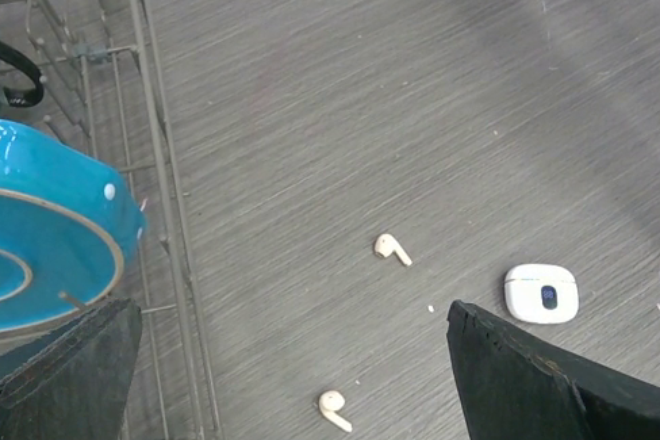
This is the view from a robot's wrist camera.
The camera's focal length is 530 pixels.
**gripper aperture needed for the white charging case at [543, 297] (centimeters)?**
5.3 cm or so.

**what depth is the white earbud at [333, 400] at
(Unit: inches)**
Roughly 14.5 in from the viewpoint.

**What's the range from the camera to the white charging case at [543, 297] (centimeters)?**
The camera is 39.1 cm from the white charging case at [543, 297].

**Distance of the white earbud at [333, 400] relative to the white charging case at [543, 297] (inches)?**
Around 6.8 in.

